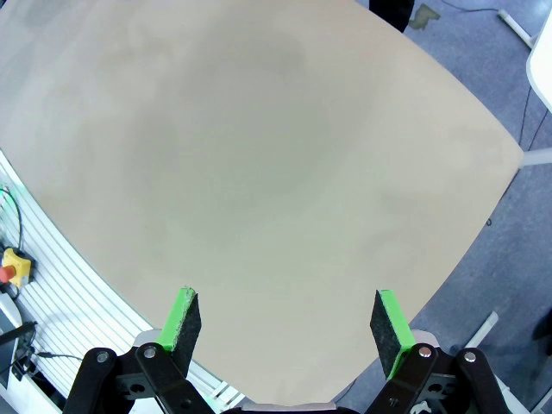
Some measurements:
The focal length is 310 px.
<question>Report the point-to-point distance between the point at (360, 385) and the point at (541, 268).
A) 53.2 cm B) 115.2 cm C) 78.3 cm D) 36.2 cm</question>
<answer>B) 115.2 cm</answer>
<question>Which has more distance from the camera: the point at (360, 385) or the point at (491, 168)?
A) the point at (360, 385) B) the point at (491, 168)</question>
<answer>A) the point at (360, 385)</answer>
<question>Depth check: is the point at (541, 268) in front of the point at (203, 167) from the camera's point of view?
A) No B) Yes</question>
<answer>A) No</answer>
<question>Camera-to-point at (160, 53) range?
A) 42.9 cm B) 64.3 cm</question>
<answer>A) 42.9 cm</answer>
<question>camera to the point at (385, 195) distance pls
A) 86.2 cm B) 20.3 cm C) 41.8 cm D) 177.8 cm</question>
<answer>C) 41.8 cm</answer>
